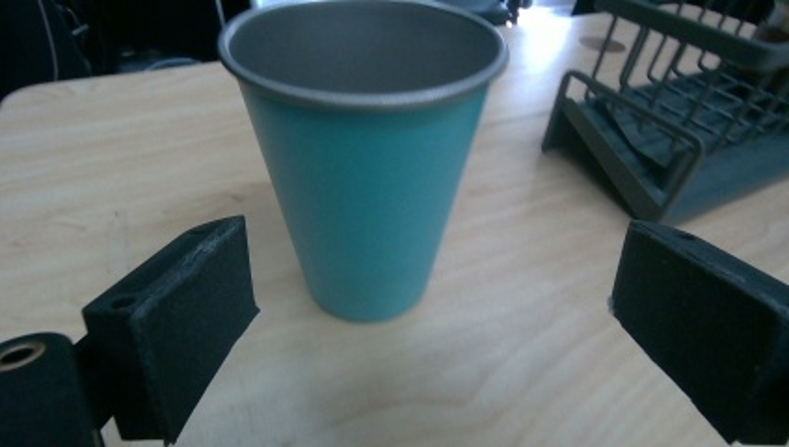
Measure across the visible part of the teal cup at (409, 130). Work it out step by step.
Actual span ≈ 7.1 cm
Edges: (272, 183), (484, 102)
Span in pixels = √((484 - 272)² + (183 - 102)²) = 227 px
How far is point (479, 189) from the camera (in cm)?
25.0
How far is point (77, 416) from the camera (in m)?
0.05
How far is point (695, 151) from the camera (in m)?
0.19
